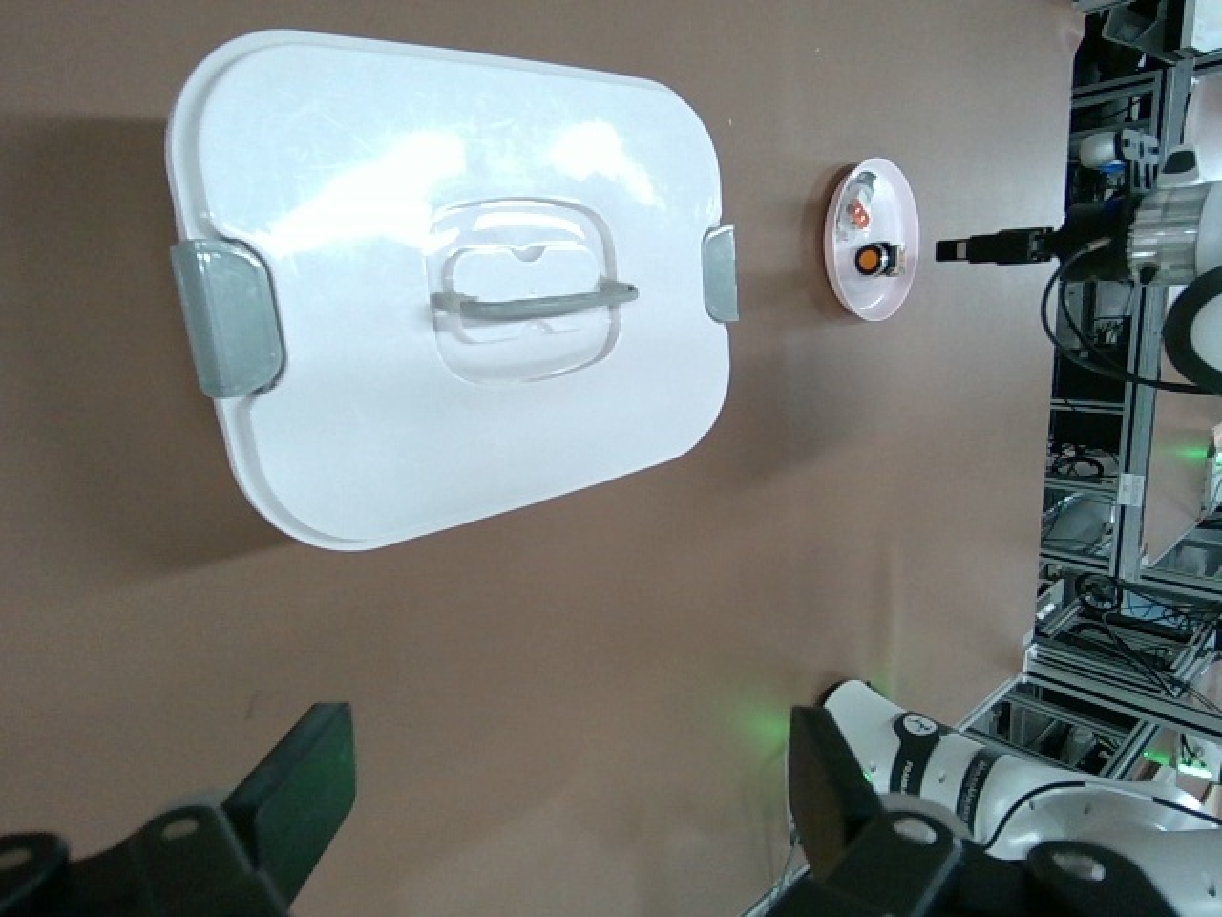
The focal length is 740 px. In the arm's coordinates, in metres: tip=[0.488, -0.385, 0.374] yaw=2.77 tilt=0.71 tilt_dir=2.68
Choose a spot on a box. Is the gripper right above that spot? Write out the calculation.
Box: pixel (451, 402)
Spot straight below the gripper: (199, 506)
Offset right in the image ~ 0.093 m
Offset up in the image ~ 0.064 m
Image right, in the arm's axes = (cos(yaw), sin(yaw)) = (cos(2.77), sin(2.77)) = (-0.932, 0.363)
Image up, in the arm's axes = (-sin(yaw), cos(yaw)) = (-0.363, -0.932)
Move = offset right * image right + offset up * image up = 0.093 * (-0.932, 0.363) + 0.064 * (-0.363, -0.932) = (-0.110, -0.026) m
New position = tip + move = (0.488, -0.385) + (-0.110, -0.026) = (0.378, -0.411) m
Distance to move = sqrt((-0.110)**2 + (-0.026)**2) = 0.113 m
Lined up (within 0.02 m)? 0.113 >= 0.02, so no
